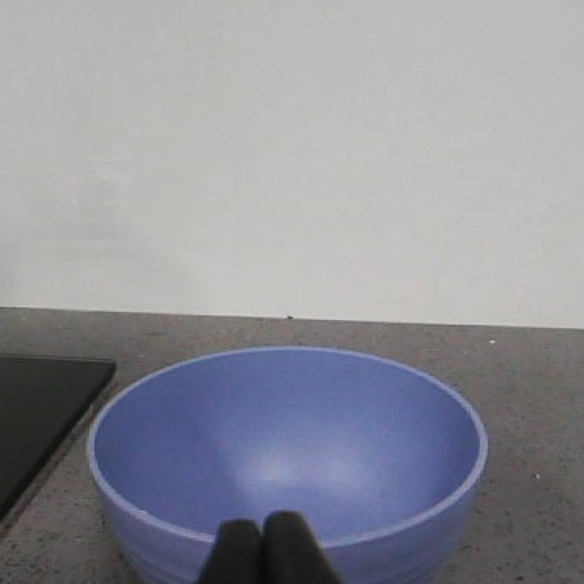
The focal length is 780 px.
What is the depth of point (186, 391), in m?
0.346
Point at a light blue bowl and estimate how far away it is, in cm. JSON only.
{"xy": [357, 442], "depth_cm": 35.0}
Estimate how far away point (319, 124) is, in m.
0.538
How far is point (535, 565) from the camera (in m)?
0.331
